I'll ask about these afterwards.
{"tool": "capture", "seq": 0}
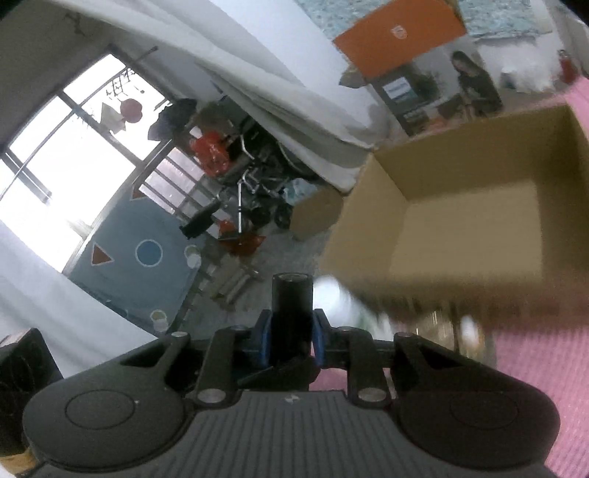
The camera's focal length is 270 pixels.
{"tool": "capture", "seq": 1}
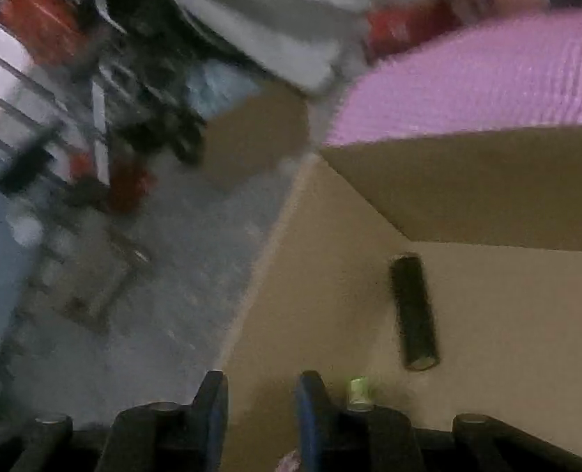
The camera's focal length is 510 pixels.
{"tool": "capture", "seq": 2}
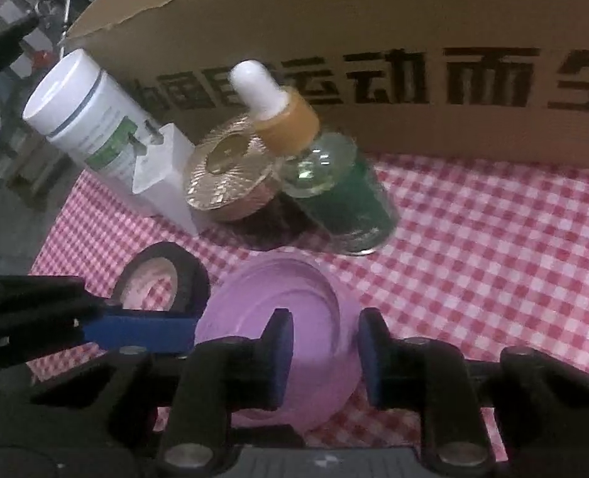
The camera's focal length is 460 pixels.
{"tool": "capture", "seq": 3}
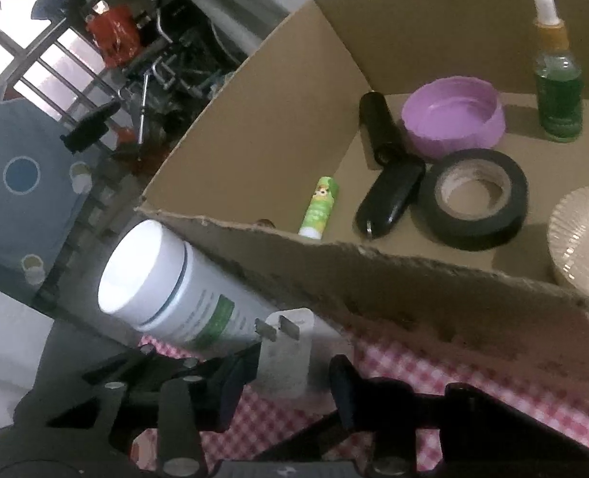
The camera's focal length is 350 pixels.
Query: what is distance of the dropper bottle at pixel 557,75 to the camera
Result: Roughly 0.15 meters.
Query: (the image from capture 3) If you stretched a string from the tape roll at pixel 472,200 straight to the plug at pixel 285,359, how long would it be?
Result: I'd say 0.15 meters.
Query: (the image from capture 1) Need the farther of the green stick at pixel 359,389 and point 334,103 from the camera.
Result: Point 334,103, by depth.
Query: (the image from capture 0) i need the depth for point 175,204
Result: Approximately 2.12 meters.
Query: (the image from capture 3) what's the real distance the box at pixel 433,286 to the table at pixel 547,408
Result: approx 0.11 meters
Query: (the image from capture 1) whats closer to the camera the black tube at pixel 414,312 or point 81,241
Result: The black tube at pixel 414,312 is closer.
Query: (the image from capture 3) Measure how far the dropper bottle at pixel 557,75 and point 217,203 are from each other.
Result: My estimate is 0.21 meters.
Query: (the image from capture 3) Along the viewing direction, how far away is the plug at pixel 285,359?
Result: Approximately 0.13 meters.
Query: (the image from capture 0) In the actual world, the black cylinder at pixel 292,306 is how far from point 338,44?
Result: approx 0.98 meters
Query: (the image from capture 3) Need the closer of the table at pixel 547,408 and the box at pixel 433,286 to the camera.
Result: That's the box.
